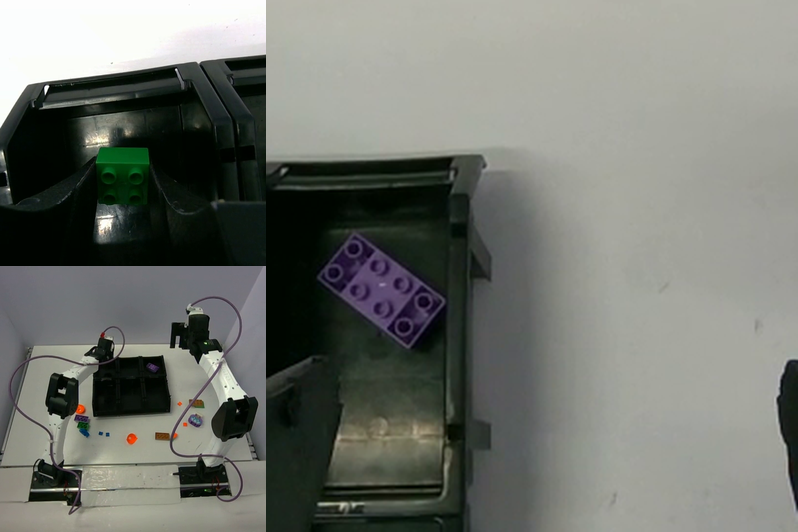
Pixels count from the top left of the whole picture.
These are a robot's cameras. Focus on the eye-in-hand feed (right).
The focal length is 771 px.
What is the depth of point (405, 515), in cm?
32.1
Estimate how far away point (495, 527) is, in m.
0.398
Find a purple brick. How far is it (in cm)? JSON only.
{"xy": [382, 290], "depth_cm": 39.8}
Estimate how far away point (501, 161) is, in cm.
43.3
